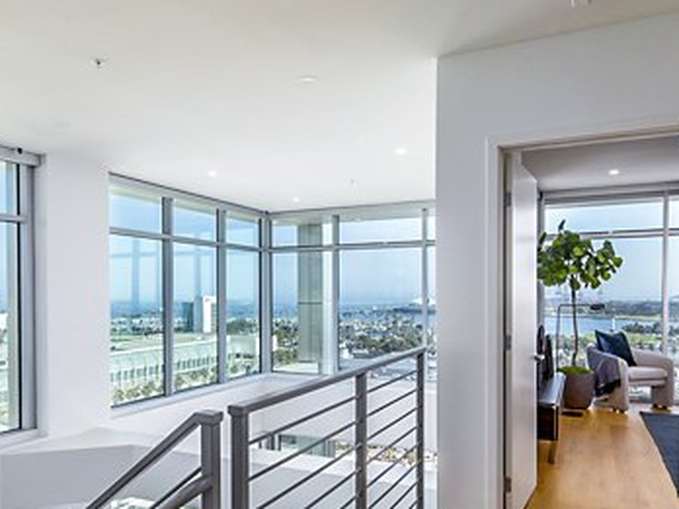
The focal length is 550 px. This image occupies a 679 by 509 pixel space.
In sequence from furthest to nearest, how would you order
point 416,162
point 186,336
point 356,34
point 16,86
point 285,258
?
1. point 285,258
2. point 186,336
3. point 416,162
4. point 16,86
5. point 356,34

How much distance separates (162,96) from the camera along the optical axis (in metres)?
3.67

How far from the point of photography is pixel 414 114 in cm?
409

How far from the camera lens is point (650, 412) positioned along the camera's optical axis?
578cm

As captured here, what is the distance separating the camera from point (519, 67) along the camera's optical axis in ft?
9.49

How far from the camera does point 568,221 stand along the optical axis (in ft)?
22.9

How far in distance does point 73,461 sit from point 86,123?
2764 mm

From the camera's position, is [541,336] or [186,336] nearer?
[541,336]

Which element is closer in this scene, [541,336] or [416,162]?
[541,336]

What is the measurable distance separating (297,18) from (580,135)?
1.46 meters

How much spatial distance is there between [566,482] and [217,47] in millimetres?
3460

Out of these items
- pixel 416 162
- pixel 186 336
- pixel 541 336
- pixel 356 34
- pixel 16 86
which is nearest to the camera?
pixel 356 34

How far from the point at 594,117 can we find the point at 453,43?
78 centimetres

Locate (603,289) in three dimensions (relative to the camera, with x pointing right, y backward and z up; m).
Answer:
(3.20, -6.75, -0.45)

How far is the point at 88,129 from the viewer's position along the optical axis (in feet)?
14.2

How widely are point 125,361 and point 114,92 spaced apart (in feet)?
11.3

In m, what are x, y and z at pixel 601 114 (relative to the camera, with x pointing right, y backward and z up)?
(1.24, -2.72, 0.65)

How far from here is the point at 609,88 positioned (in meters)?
2.72

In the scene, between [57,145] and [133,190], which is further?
[133,190]

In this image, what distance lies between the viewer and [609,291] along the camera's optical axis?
6.74 meters

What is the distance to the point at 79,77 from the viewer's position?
334 cm

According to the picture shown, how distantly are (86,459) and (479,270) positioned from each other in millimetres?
3691

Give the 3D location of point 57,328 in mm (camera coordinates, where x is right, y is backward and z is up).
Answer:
(-2608, -4969, -693)
